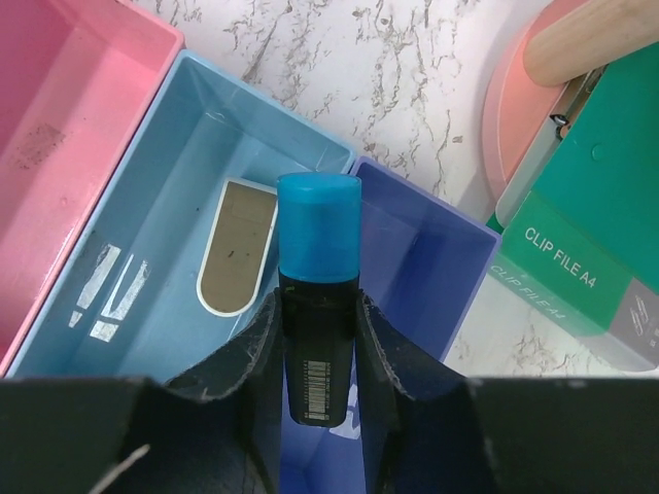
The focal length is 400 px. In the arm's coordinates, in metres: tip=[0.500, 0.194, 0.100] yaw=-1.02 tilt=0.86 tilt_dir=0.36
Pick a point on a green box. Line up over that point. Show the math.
Green box: pixel (578, 256)
Going straight down, the gripper lands at: (322, 304)
Gap right in the picture ≈ 0.144 m
Gap up in the picture ≈ 0.014 m
Picture right, in the arm's axes = (cos(yaw), sin(yaw)) = (cos(-1.02), sin(-1.02)) = (0.523, -0.852)
Picture up, in the arm's axes = (-sin(yaw), cos(yaw)) = (0.852, 0.523)
Move = gap right × picture right + gap up × picture up = 0.144 × (0.523, -0.852) + 0.014 × (0.852, 0.523) = (0.087, -0.115) m
Target = tip + move = (0.500, 0.194) + (0.087, -0.115) = (0.587, 0.079) m
Length of the move = √(0.087² + (-0.115)²) = 0.144 m
Lined up to begin with (within 0.02 m)? 0.144 ≥ 0.02, so no
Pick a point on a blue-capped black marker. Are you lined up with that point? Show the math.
Blue-capped black marker: pixel (319, 203)
Going straight down, the gripper lands at: (322, 304)
Gap right in the picture ≈ -0.007 m
Gap up in the picture ≈ 0.034 m
Picture right, in the arm's axes = (cos(yaw), sin(yaw)) = (cos(-1.02), sin(-1.02)) = (0.523, -0.852)
Picture up, in the arm's axes = (-sin(yaw), cos(yaw)) = (0.852, 0.523)
Move = gap right × picture right + gap up × picture up = -0.007 × (0.523, -0.852) + 0.034 × (0.852, 0.523) = (0.025, 0.024) m
Target = tip + move = (0.500, 0.194) + (0.025, 0.024) = (0.525, 0.218) m
Length of the move = √(0.025² + 0.024²) = 0.035 m
Lined up (within 0.02 m)? 0.035 ≥ 0.02, so no
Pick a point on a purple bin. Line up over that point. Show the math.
Purple bin: pixel (426, 254)
Going straight down, the gripper lands at: (322, 304)
Gap right in the picture ≈ 0.071 m
Gap up in the picture ≈ 0.015 m
Picture right, in the arm's axes = (cos(yaw), sin(yaw)) = (cos(-1.02), sin(-1.02)) = (0.523, -0.852)
Picture up, in the arm's axes = (-sin(yaw), cos(yaw)) = (0.852, 0.523)
Move = gap right × picture right + gap up × picture up = 0.071 × (0.523, -0.852) + 0.015 × (0.852, 0.523) = (0.050, -0.053) m
Target = tip + move = (0.500, 0.194) + (0.050, -0.053) = (0.550, 0.141) m
Length of the move = √(0.050² + (-0.053)²) = 0.073 m
Lined up to begin with (within 0.02 m)? 0.073 ≥ 0.02, so no
